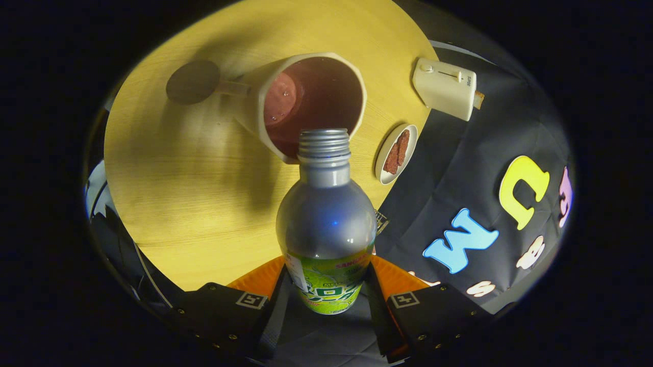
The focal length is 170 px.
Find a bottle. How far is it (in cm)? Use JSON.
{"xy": [325, 215], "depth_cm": 8.0}
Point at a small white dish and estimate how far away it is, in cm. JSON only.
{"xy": [386, 177], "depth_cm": 45.0}
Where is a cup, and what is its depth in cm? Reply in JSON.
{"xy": [307, 95], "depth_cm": 14.2}
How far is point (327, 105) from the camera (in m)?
0.129
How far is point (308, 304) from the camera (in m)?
0.126
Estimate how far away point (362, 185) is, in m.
0.426
